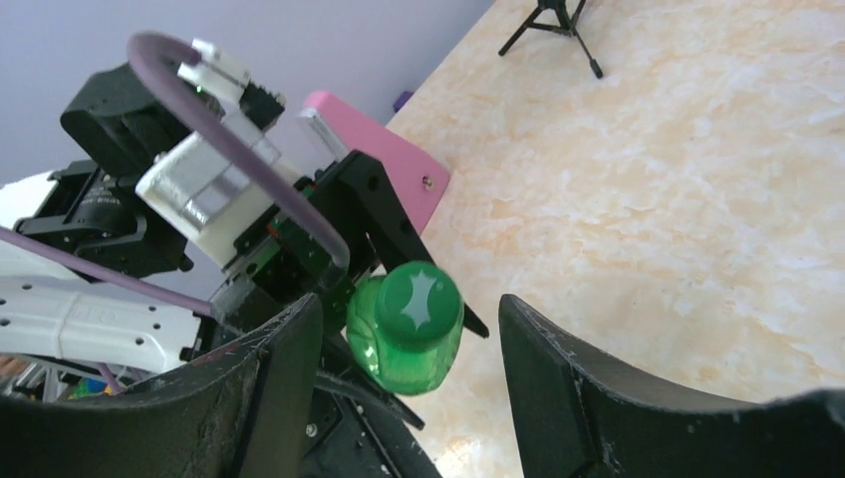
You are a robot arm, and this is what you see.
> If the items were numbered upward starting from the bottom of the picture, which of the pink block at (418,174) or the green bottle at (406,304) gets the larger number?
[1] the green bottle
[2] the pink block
[2]
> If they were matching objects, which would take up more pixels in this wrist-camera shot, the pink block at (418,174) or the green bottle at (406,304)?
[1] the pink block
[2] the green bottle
[2]
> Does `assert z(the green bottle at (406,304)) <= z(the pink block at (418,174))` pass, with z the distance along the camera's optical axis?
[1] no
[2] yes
[2]
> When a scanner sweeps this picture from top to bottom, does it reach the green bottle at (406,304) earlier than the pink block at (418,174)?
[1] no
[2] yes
[1]
